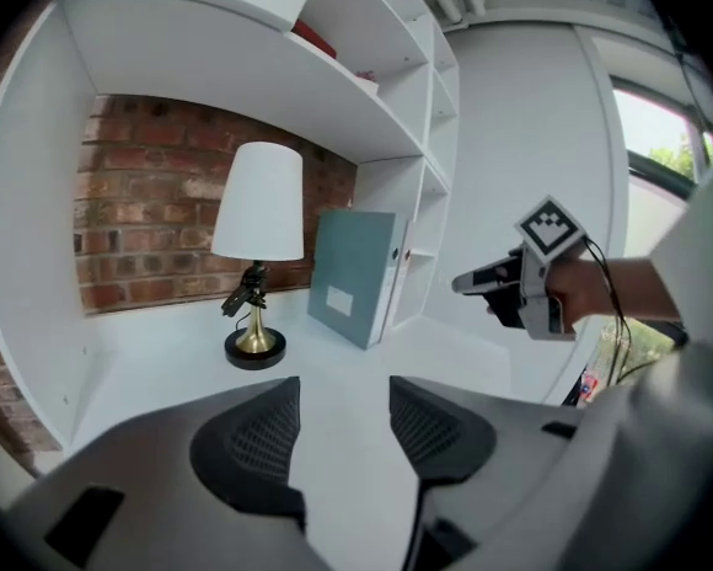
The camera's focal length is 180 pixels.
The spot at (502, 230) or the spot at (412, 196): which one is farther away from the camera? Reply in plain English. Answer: Between the spot at (412, 196) and the spot at (502, 230), the one that lies farther from the camera is the spot at (502, 230).
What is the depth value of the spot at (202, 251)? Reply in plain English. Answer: In camera coordinates, the spot at (202, 251) has a depth of 14.5 inches.
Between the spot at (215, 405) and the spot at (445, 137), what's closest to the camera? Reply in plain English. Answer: Of the spot at (215, 405) and the spot at (445, 137), the lower depth value goes to the spot at (215, 405).
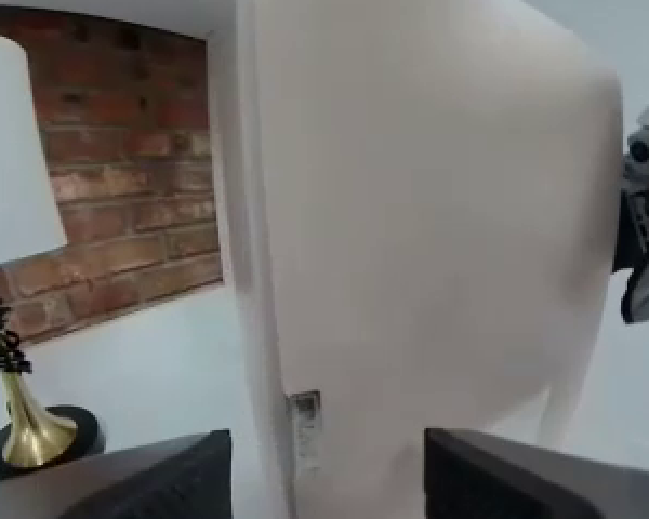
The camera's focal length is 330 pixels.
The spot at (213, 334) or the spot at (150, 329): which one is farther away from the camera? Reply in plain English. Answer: Between the spot at (150, 329) and the spot at (213, 334), the one that lies farther from the camera is the spot at (213, 334).
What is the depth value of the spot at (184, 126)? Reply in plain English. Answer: In camera coordinates, the spot at (184, 126) has a depth of 21.5 inches.
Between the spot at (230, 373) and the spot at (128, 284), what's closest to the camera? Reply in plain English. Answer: Of the spot at (230, 373) and the spot at (128, 284), the lower depth value goes to the spot at (230, 373).
